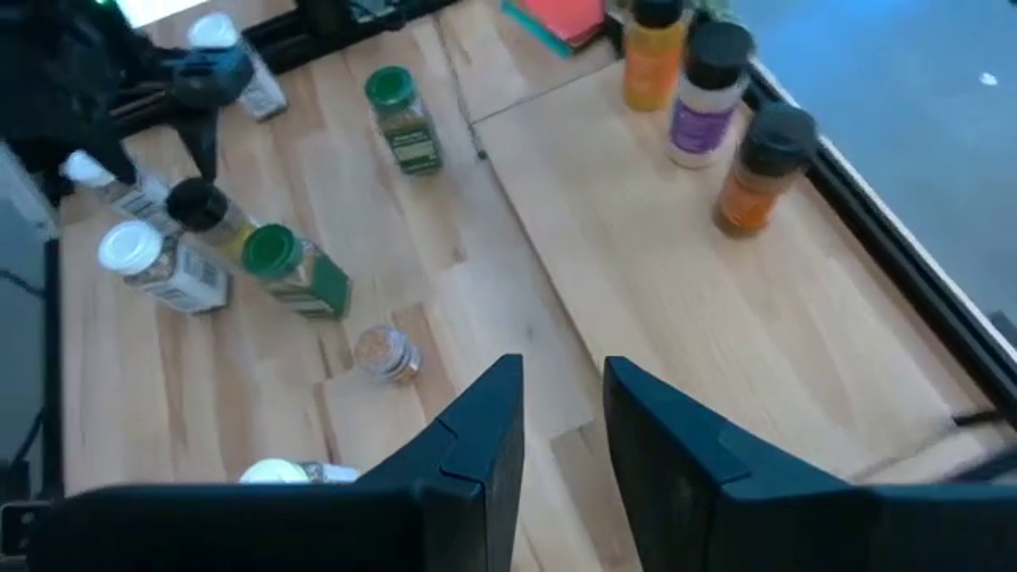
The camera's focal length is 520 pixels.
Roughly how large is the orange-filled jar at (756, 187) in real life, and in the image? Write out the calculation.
Actual span ≈ 10.3 cm
Edge pixels: (734, 233), (796, 108)
Apparent span = sqrt((796 - 734)^2 + (233 - 108)^2) = 140 px
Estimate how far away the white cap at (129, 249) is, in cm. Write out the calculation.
Actual span ≈ 4.4 cm
Edge pixels: (118, 272), (143, 222)
Apparent span = sqrt((143 - 118)^2 + (272 - 222)^2) = 56 px
Depth = focal length * actual span / apparent span = 520 * 4.4 / 56 = 40.9 cm
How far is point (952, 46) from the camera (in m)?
1.455
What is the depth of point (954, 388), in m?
0.388
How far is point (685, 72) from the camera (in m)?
0.367
